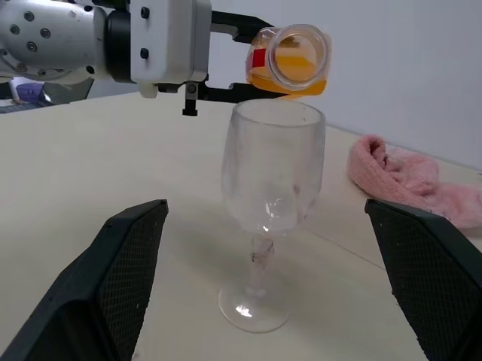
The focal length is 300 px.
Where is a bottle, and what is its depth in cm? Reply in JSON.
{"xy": [290, 62], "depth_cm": 18.5}
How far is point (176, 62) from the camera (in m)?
0.161
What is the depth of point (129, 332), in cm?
6.9
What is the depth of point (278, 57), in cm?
18.5
